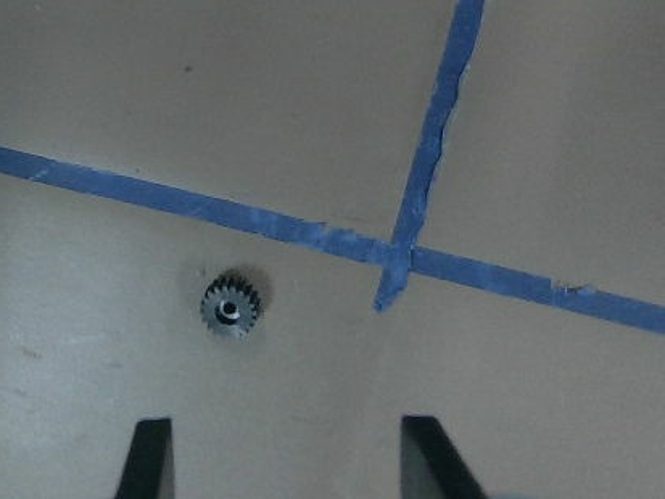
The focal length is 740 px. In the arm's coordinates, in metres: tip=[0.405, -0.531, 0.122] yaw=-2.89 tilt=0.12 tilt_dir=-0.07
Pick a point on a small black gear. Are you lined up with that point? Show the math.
Small black gear: at (232, 303)
Spot straight below the gripper: (300, 325)
Offset right in the image ~ -0.025 m
Offset up in the image ~ 0.010 m
Image right, in the arm's axes = (cos(yaw), sin(yaw)) = (cos(-2.89), sin(-2.89)) = (-0.969, -0.249)
Image up, in the arm's axes = (-sin(yaw), cos(yaw)) = (0.249, -0.969)
Move = offset right * image right + offset up * image up = -0.025 * (-0.969, -0.249) + 0.010 * (0.249, -0.969) = (0.027, -0.003) m
New position = tip + move = (0.405, -0.531) + (0.027, -0.003) = (0.432, -0.534) m
Distance to move = sqrt(0.027**2 + (-0.003)**2) = 0.027 m
Lined up (within 0.02 m)? 0.027 >= 0.02, so no
